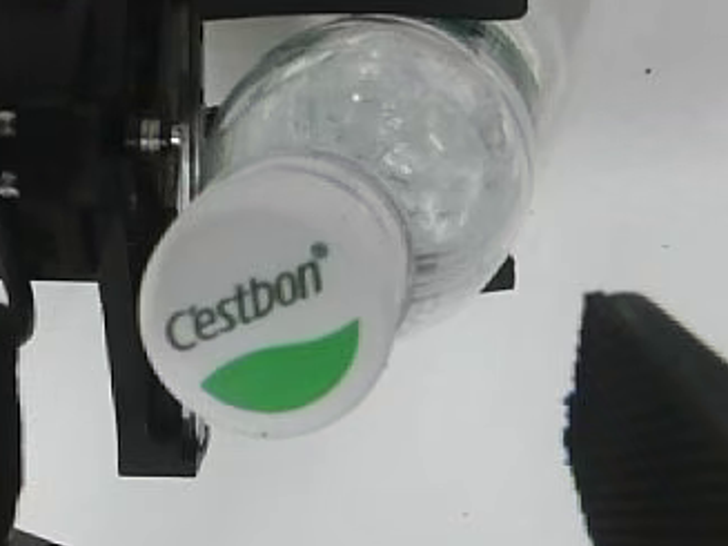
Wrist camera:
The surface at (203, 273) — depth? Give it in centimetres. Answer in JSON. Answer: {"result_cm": 13.3}
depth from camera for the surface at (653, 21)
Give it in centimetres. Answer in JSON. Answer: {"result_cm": 28.3}
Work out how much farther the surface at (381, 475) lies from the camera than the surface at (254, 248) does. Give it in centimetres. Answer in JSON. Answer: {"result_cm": 21.4}
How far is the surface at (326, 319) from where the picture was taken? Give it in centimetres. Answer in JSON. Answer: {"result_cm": 13.2}
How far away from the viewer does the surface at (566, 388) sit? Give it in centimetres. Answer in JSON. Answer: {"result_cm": 32.3}
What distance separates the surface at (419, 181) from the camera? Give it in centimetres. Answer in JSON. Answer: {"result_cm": 19.3}
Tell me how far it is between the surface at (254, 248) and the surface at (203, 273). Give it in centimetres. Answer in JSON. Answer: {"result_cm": 0.7}
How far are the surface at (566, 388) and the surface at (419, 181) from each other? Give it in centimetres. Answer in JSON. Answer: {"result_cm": 14.7}
